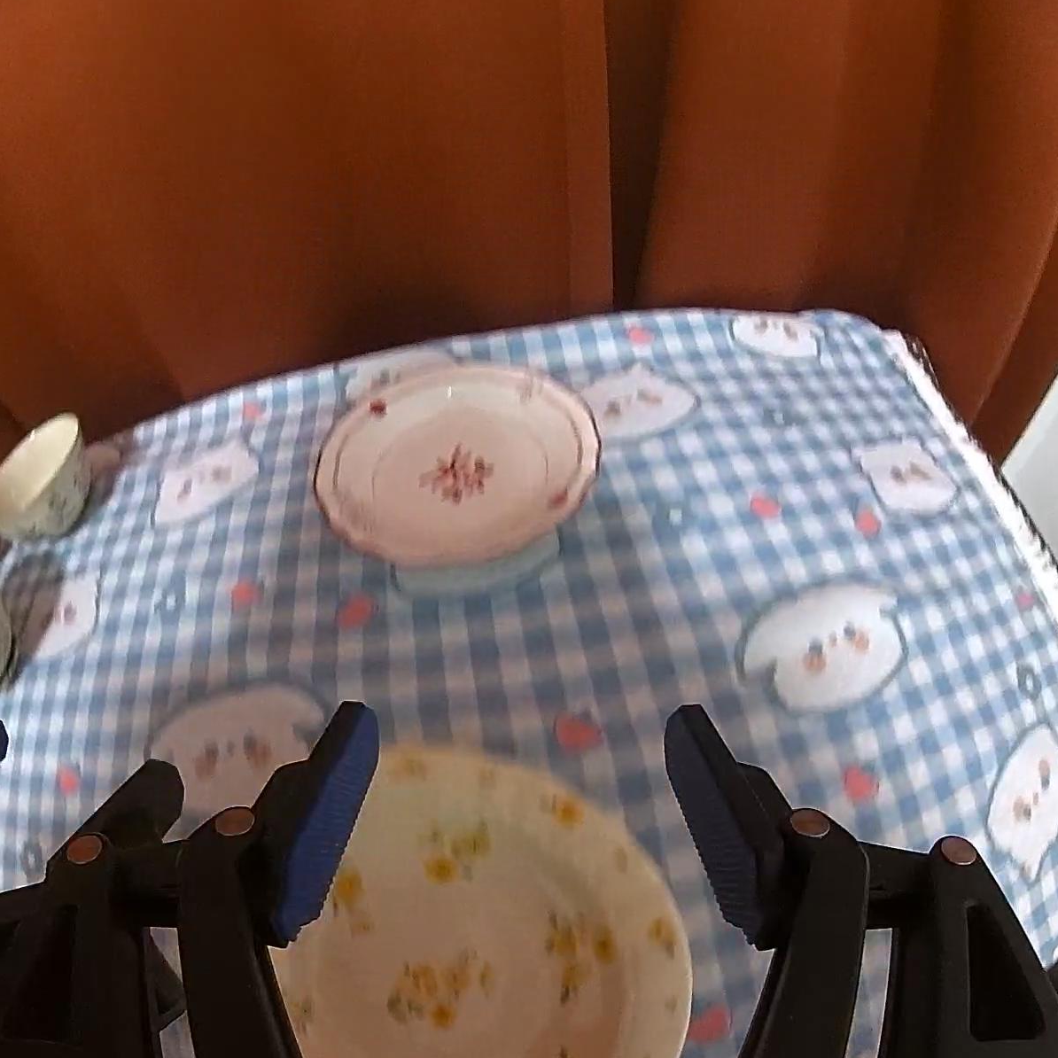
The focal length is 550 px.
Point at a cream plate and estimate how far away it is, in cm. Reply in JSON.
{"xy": [495, 957], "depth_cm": 18.7}
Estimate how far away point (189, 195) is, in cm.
26.7
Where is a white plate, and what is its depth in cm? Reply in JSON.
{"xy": [456, 464], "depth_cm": 35.2}
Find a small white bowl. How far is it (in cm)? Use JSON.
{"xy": [52, 501], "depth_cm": 30.8}
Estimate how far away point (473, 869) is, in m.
0.203
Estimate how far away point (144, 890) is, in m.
0.062
